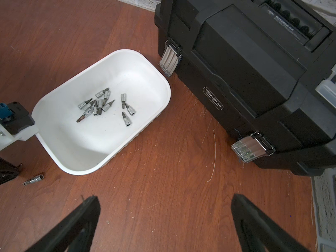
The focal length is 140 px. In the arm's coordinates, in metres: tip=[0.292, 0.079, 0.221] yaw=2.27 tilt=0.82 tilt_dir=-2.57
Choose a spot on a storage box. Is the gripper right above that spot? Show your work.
Storage box: at (150, 83)
Where the gripper would land: (153, 187)
Error right in the picture ≈ -0.018 m
Error up in the picture ≈ 0.223 m
Picture right, in the arm's axes = (cos(yaw), sin(yaw)) = (cos(2.27), sin(2.27)) = (-0.644, 0.765)
Picture up, in the arm's axes = (-sin(yaw), cos(yaw)) = (-0.765, -0.644)
Move = error right · picture right + error up · picture up = -0.018 · (-0.644, 0.765) + 0.223 · (-0.765, -0.644) = (-0.159, -0.157) m
Goal = tip + move = (0.292, 0.079) + (-0.159, -0.157) = (0.133, -0.078) m
Distance to move = √((-0.159)² + (-0.157)²) = 0.223 m
Lined up (within 0.02 m)? 0.223 ≥ 0.02, so no
